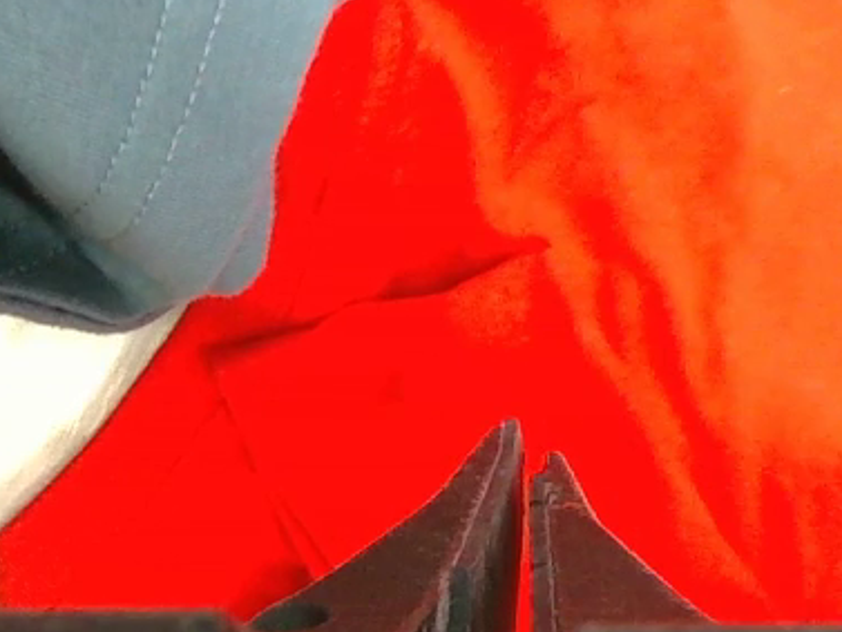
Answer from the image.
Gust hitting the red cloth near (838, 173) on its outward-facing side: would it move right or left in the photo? left
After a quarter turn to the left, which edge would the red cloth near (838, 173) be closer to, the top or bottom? top
